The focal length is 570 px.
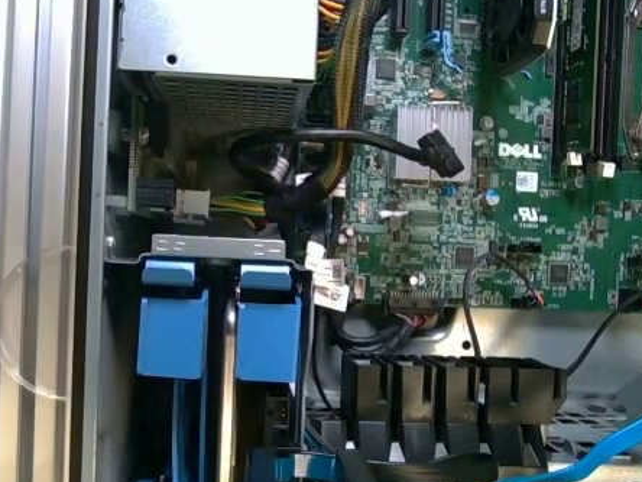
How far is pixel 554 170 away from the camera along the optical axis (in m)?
0.35

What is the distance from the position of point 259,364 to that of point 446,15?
0.816 feet

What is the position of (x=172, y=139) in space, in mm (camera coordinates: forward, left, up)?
(232, 62, 42)

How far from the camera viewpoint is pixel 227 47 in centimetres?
18.0

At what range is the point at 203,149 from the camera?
1.000 ft

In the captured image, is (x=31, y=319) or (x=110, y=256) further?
(x=31, y=319)

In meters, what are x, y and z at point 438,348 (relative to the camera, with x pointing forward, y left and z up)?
(0.357, -0.072, -0.066)

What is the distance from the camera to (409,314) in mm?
336

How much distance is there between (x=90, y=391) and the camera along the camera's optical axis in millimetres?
168

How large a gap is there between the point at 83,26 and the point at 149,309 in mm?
234

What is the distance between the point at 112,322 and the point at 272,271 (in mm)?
56

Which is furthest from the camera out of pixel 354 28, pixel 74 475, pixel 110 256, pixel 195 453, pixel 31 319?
pixel 31 319

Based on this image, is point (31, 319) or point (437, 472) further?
point (31, 319)

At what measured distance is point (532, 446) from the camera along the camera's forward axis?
268mm

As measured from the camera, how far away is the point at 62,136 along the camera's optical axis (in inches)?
13.16

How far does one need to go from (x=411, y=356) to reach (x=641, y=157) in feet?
0.65

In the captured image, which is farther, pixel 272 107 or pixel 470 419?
pixel 470 419

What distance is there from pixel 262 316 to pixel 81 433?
0.07 m

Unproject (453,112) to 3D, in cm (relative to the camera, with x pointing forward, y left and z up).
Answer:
(33.6, -7.5, 7.4)

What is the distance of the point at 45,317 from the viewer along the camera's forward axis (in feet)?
1.09

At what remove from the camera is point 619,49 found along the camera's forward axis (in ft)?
1.16

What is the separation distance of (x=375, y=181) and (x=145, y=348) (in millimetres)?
192

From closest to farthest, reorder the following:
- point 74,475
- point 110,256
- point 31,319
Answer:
point 74,475, point 110,256, point 31,319
